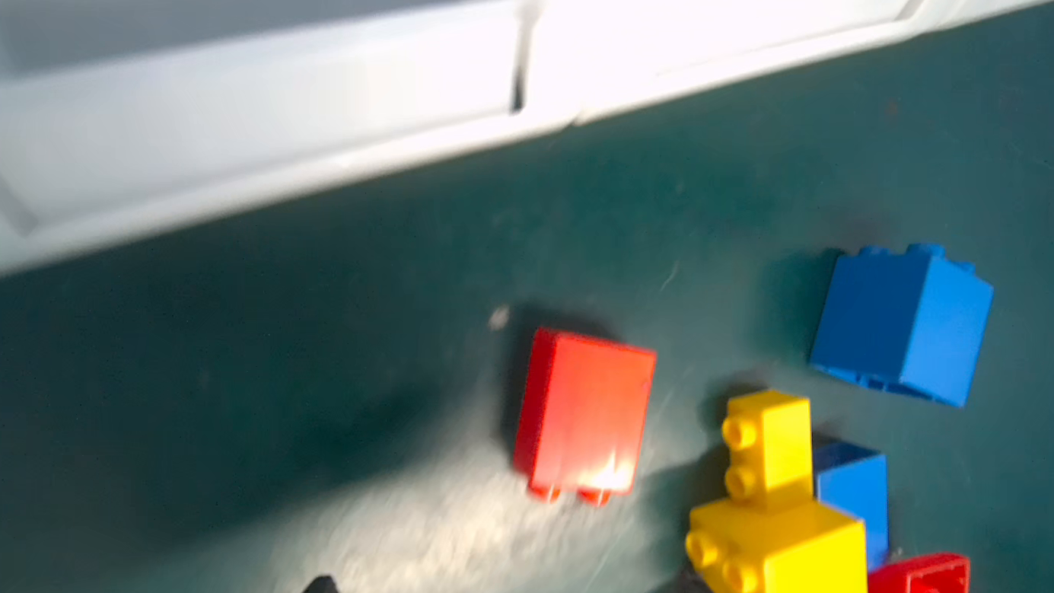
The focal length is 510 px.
To bring the red lego at (586, 395) toward the yellow lego at (769, 420), should the gripper drag it rightward in the image? Answer: yes
If things can only be pushed rightward in the camera's view, which of the yellow lego at (769, 420) or the red lego at (586, 395) should be pushed to widen the gap between them? Answer: the yellow lego
Pushing a blind up over this picture from the bottom, which disappears first: the yellow brick at (784, 563) or the blue lego at (901, 328)? Answer: the yellow brick
